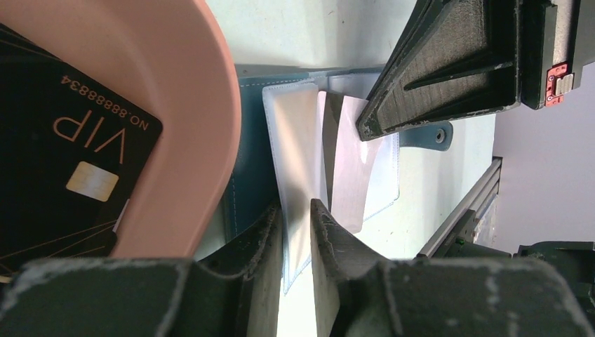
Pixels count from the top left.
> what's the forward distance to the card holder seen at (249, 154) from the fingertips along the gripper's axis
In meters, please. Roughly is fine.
approximately 0.01 meters
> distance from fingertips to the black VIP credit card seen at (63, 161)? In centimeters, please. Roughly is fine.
approximately 9 centimeters
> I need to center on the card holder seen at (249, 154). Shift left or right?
left
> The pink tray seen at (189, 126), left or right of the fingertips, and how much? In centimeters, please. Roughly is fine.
left 3 centimeters
